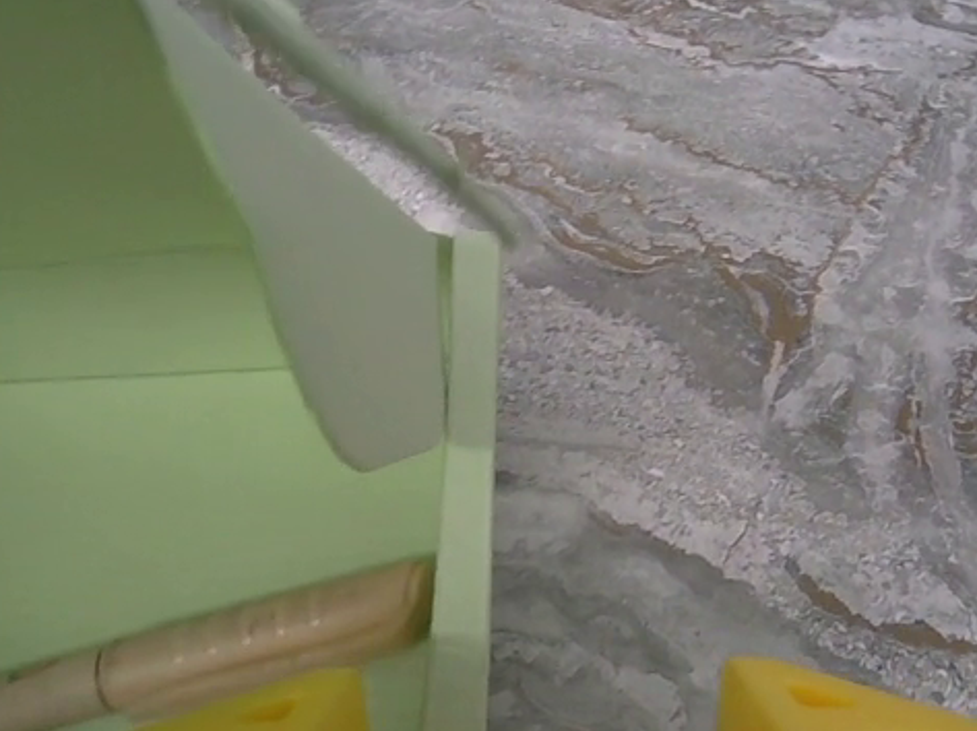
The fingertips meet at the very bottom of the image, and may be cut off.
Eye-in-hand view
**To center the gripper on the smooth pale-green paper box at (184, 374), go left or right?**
left

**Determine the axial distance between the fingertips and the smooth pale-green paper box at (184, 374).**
102 mm

